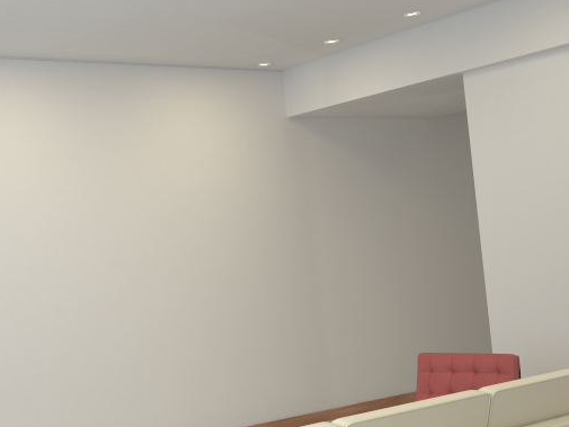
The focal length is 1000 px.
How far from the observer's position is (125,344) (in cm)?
781

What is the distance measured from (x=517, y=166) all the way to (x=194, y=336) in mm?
2890

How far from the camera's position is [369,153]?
9770 mm

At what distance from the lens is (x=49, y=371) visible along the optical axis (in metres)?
7.35

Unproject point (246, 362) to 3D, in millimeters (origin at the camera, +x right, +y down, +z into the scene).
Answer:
(-331, 1274, 8572)

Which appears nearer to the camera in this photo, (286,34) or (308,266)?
(286,34)

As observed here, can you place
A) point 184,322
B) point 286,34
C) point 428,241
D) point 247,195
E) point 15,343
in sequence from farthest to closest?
point 428,241, point 247,195, point 184,322, point 286,34, point 15,343

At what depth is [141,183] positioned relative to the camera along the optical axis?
8.05 m

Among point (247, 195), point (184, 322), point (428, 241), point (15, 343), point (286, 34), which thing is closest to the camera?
point (15, 343)

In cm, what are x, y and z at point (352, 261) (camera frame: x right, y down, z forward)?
(62, 45, 949)

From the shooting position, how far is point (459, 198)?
10561 millimetres

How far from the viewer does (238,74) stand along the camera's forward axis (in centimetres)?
881

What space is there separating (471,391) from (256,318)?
4812mm

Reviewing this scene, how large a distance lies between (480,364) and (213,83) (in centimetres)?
363

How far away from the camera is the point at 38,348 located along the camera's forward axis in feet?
24.0

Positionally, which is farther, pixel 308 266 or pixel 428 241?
pixel 428 241

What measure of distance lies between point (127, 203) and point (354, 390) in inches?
115

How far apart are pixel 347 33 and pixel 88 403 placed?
3.51 m

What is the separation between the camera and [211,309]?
838 cm

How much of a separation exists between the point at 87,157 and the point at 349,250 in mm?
2886

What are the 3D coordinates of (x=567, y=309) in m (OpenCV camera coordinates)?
(1.93, 0.66, 7.16)

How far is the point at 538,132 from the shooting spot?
7.27 m
